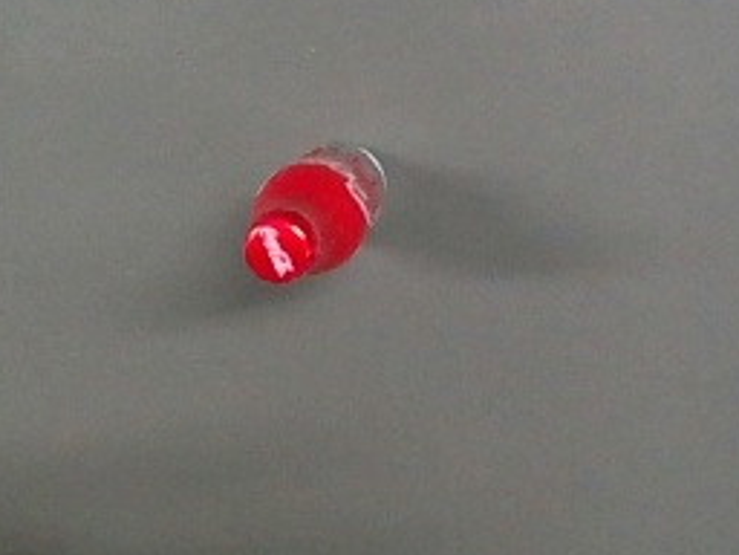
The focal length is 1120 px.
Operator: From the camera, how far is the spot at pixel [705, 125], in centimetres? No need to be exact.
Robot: Approximately 59 centimetres.
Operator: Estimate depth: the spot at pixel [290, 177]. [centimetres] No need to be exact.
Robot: Close to 52 centimetres.
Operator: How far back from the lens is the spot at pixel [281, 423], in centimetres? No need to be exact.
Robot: I'd estimate 64 centimetres.
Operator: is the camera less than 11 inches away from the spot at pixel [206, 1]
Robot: nope
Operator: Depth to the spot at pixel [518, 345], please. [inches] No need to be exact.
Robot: It's 24 inches away.
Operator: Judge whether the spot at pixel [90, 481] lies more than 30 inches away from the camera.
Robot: nope
